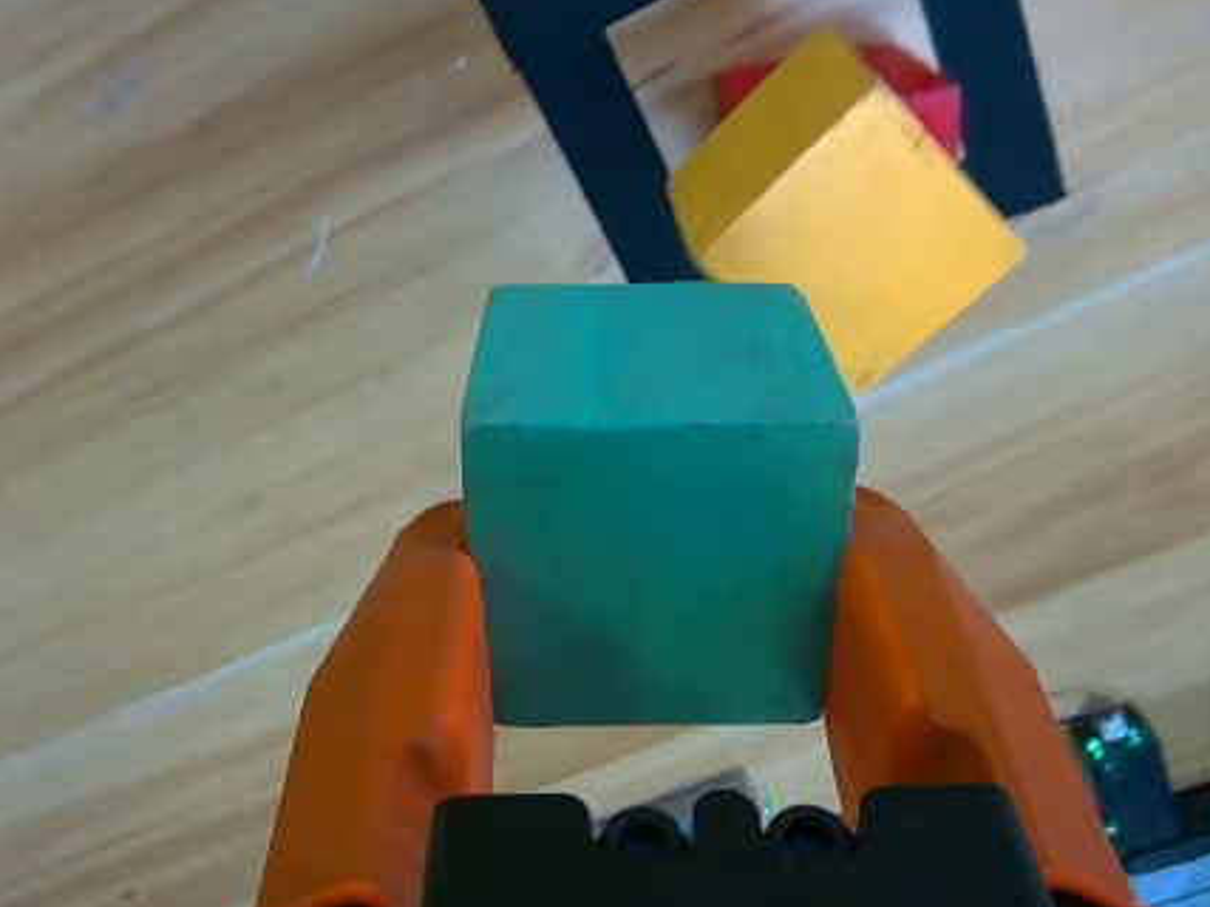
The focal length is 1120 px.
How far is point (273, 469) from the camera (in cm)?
28.7
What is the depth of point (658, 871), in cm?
7.4
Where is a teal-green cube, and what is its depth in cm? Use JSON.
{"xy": [661, 435], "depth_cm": 11.3}
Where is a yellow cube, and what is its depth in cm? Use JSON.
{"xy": [820, 194], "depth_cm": 17.2}
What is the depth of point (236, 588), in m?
0.308
